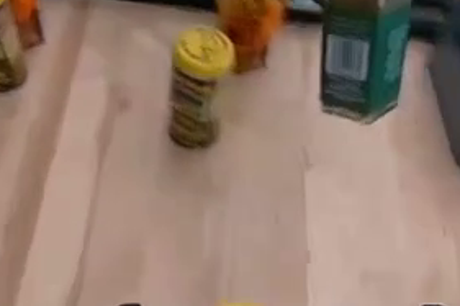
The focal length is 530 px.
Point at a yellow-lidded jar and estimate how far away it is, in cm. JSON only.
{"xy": [203, 49], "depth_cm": 42.1}
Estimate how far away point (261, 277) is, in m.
0.450
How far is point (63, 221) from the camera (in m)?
0.453
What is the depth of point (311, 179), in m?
0.507
